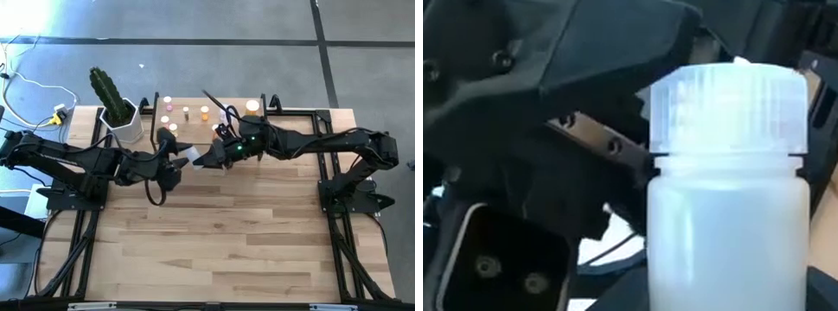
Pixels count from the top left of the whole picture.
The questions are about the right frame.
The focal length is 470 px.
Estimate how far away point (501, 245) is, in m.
0.14
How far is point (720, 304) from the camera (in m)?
0.09
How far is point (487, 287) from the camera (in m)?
0.14
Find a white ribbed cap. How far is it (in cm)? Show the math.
Position in the image: (729, 110)
Edge pixels: (651, 108), (807, 108)
Apparent size = 807 - 651 = 156 px
True size: about 3.1 cm
Distance from the camera = focal length * true size / apparent size = 470 * 3.1 / 156 = 9.3 cm
